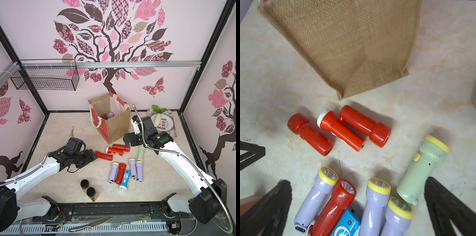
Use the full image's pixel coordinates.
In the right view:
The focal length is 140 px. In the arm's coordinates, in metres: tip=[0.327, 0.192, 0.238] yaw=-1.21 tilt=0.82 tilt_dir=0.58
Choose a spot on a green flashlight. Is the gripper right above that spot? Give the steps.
Green flashlight: at (421, 169)
Going straight down, the gripper lands at: (381, 168)
Offset right in the image ≈ 0.077 m
Offset up in the image ≈ 0.002 m
Image right, in the arm's axes = (cos(yaw), sin(yaw)) = (cos(-1.21), sin(-1.21)) = (0.353, -0.936)
Image up, in the arm's axes = (-sin(yaw), cos(yaw)) = (0.936, 0.353)
Move = offset right × image right + offset up × image up = 0.077 × (0.353, -0.936) + 0.002 × (0.936, 0.353) = (0.029, -0.071) m
Goal = tip + move = (0.327, 0.192) + (0.029, -0.071) = (0.356, 0.121) m
Length of the move = √(0.029² + (-0.071)²) = 0.077 m
Lined up (within 0.02 m)? 0.077 ≥ 0.02, so no
